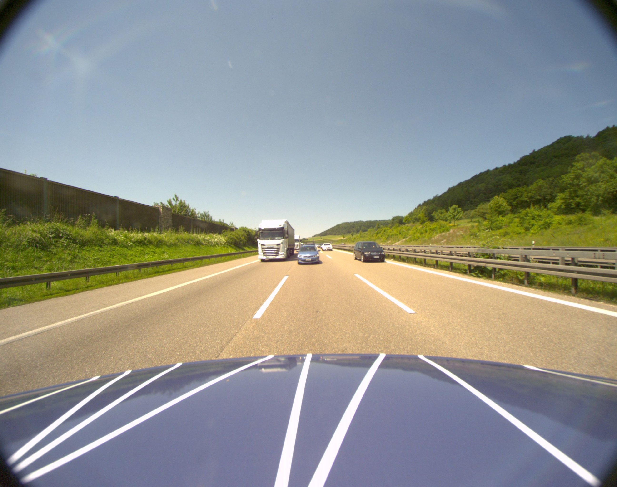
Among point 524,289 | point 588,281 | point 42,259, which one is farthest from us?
point 42,259

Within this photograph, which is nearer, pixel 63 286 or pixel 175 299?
pixel 175 299

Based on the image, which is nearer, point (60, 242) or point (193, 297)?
point (193, 297)

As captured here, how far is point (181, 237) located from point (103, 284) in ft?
49.5

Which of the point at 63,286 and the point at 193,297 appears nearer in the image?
the point at 193,297

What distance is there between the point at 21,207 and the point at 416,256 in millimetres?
23181

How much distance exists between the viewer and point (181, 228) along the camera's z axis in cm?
2468

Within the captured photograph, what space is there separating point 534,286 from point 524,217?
4024cm

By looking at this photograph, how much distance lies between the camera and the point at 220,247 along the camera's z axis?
101 feet

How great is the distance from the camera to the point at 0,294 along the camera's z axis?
6.09 m

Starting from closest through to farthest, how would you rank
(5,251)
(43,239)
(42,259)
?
(5,251)
(42,259)
(43,239)

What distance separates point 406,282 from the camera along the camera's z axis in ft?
28.5

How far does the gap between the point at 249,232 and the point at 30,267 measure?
38.4 m

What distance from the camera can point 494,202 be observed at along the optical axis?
43.7 meters

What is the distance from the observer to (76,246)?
1241 cm

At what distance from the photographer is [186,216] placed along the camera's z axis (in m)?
31.4

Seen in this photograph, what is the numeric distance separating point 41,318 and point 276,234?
16824mm

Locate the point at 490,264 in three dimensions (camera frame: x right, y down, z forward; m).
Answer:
(7.03, 0.73, 8.42)

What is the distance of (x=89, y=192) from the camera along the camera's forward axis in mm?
15554

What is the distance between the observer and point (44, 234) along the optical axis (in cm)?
1129

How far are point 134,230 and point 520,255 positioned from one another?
2617 centimetres

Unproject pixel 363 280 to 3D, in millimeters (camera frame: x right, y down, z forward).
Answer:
(2318, 1503, 9331)

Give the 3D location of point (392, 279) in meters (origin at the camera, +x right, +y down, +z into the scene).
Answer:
(3.58, 1.46, 9.35)
